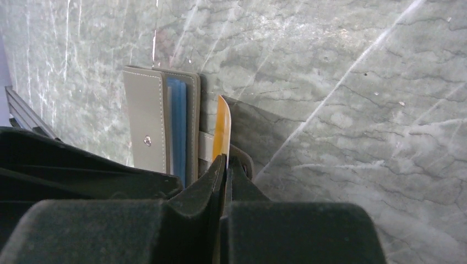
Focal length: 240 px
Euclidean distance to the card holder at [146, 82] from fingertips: 7.6 cm
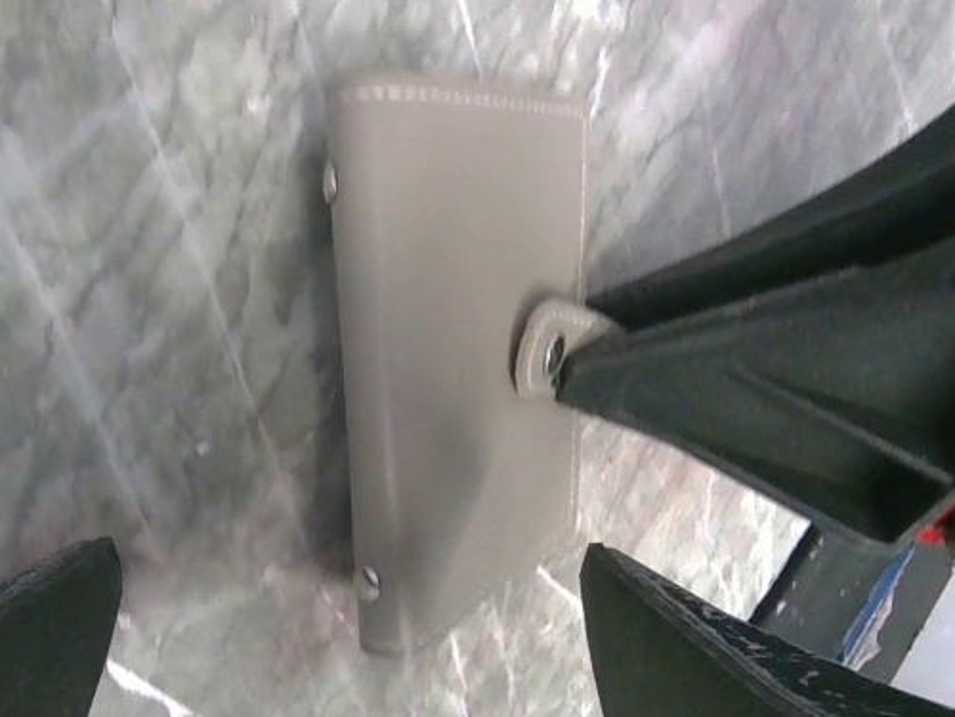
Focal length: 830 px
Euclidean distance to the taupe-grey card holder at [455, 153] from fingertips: 7.7 cm
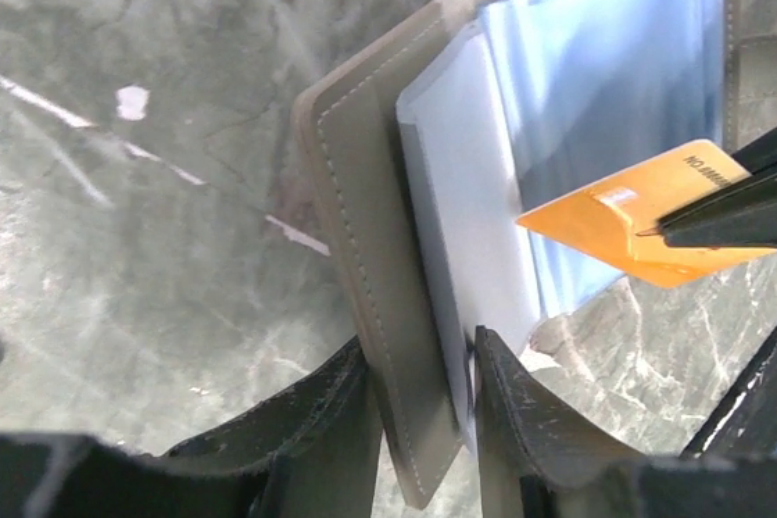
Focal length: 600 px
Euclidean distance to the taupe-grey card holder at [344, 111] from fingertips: 6.4 cm
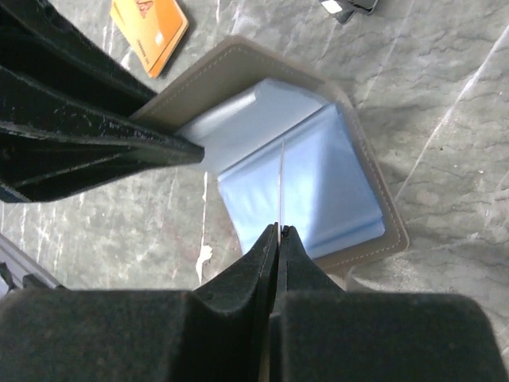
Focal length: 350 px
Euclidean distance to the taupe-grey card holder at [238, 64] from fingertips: 7.0 cm
